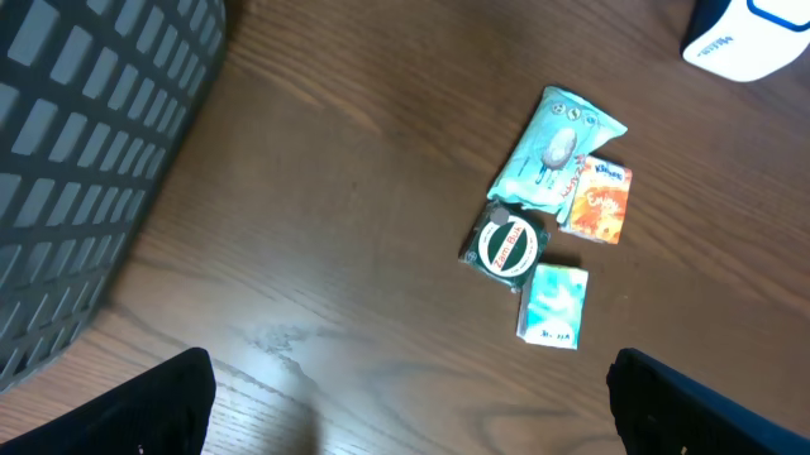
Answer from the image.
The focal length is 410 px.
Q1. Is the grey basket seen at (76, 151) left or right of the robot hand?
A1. left

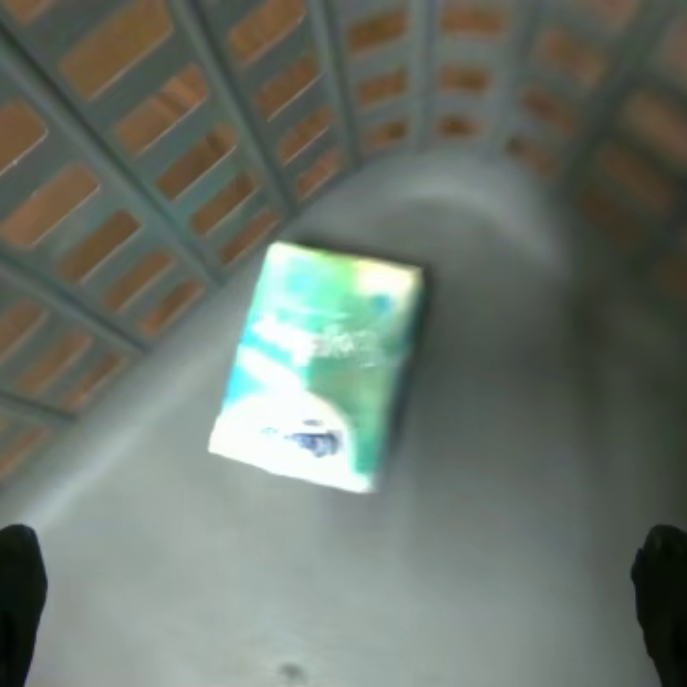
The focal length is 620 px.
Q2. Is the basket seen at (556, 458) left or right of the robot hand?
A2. right

